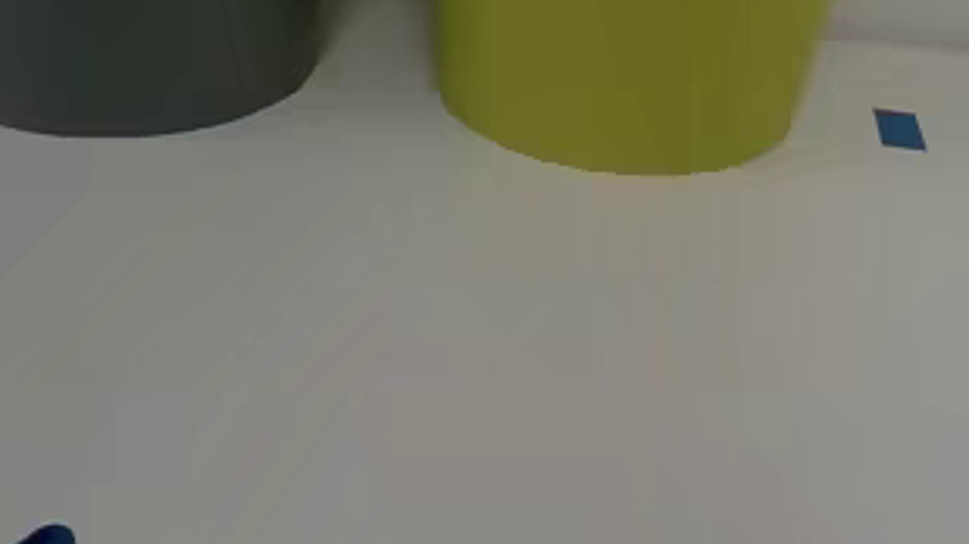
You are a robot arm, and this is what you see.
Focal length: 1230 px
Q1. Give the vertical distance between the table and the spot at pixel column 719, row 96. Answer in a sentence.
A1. It's 3.4 centimeters up.

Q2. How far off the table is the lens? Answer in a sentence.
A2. It's 22.2 centimeters up.

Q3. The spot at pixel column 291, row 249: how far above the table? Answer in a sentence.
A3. It's 0.0 centimeters up.

